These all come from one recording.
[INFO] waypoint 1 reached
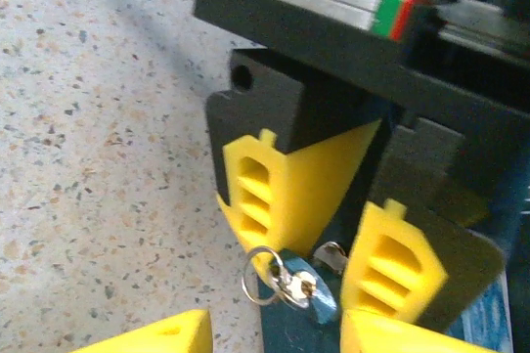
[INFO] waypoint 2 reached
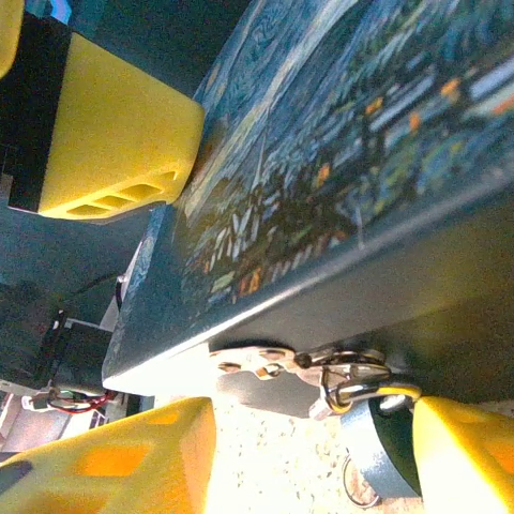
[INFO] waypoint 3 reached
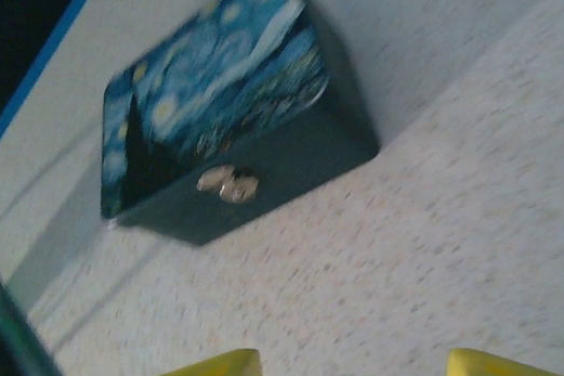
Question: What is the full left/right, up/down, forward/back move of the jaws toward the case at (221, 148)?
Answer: That's 7.2 cm to the left, 0.1 cm up and 15.7 cm forward.

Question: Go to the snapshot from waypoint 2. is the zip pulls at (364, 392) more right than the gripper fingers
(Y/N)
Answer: Y

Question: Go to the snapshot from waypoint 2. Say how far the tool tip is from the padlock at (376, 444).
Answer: The fingertips are 2.1 cm from the padlock at (376, 444).

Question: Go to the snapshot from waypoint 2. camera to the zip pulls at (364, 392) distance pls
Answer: Somewhere near 8.4 cm.

